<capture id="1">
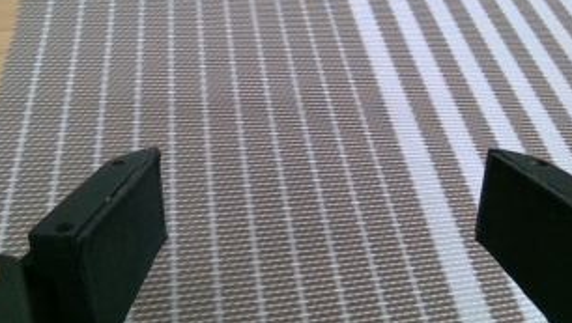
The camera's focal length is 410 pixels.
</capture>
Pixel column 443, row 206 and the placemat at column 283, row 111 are 72 millimetres apart.
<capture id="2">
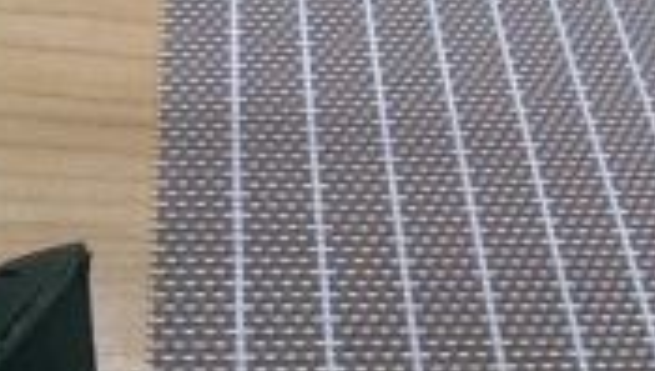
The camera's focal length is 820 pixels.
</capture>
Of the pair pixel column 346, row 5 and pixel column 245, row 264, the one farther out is pixel column 346, row 5.
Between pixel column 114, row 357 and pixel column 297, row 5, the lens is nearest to pixel column 114, row 357.
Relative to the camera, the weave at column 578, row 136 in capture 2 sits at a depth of 146 millimetres.
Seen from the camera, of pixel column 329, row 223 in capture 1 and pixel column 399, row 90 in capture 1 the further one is pixel column 399, row 90 in capture 1.
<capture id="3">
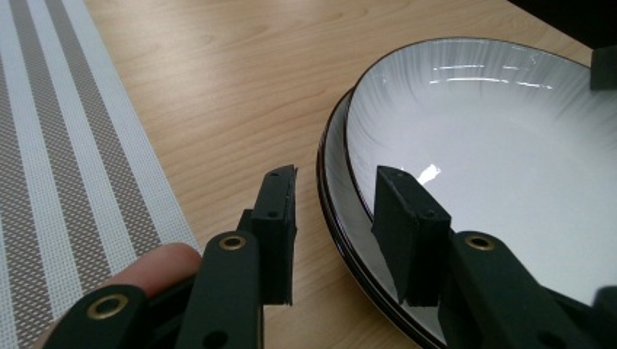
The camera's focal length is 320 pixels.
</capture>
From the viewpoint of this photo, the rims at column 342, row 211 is 110 millimetres away.
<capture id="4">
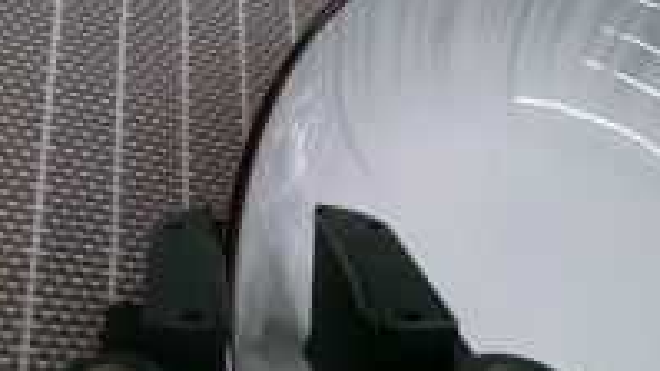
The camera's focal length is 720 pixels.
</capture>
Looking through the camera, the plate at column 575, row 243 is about 169 millimetres away.
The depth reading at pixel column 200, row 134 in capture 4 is 135 millimetres.
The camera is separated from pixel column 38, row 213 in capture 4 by 111 millimetres.
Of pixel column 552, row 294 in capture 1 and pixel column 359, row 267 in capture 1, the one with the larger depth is pixel column 359, row 267 in capture 1.
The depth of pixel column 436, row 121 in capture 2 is 144 millimetres.
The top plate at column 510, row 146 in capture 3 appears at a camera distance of 197 millimetres.
